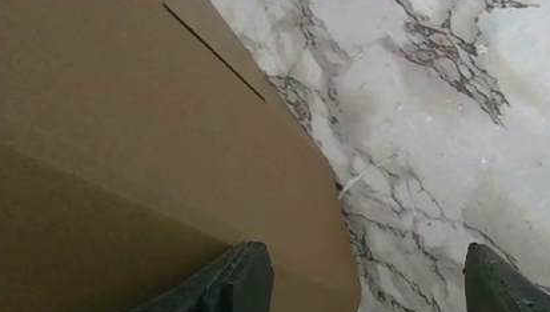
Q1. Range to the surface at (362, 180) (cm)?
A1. 25.8 centimetres

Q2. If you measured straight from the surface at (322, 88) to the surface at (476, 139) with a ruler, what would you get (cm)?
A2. 8.1 centimetres

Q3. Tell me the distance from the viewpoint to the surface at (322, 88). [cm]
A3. 28.4 centimetres

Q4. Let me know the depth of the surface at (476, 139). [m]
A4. 0.238 metres

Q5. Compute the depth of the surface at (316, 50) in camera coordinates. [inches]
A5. 11.5 inches

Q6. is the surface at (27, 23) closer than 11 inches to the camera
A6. yes

